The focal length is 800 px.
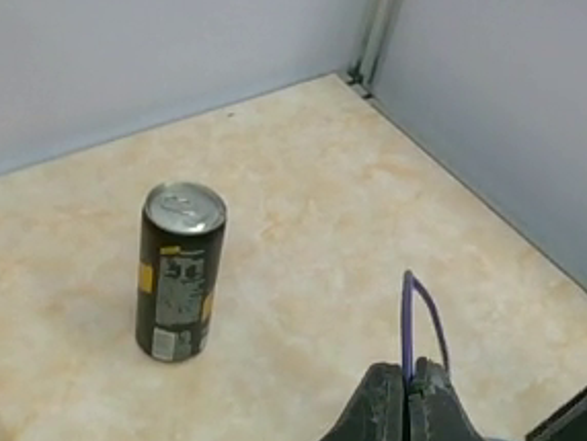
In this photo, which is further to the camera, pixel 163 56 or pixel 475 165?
pixel 475 165

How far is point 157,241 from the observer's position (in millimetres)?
560

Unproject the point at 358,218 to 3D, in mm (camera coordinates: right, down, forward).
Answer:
(67, -2, 813)

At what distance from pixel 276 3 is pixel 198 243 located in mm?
398

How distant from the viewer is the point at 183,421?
2.020 ft

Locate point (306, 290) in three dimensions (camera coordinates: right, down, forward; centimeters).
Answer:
(1.3, 6.4, 73.1)

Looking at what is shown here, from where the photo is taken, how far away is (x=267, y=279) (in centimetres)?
73.4

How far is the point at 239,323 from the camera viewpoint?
0.69 metres

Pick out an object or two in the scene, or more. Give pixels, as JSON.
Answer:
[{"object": "purple-grey cable", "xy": [407, 325]}]

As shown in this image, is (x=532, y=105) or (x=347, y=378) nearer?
(x=347, y=378)

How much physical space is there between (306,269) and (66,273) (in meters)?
0.21

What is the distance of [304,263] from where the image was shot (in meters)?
0.75

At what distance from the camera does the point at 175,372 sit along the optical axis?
64.5cm

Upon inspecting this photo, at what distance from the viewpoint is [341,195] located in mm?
832

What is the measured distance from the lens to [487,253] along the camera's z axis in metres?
0.81

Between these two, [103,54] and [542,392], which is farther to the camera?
[103,54]

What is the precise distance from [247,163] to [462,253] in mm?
239

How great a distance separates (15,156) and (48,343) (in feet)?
0.71
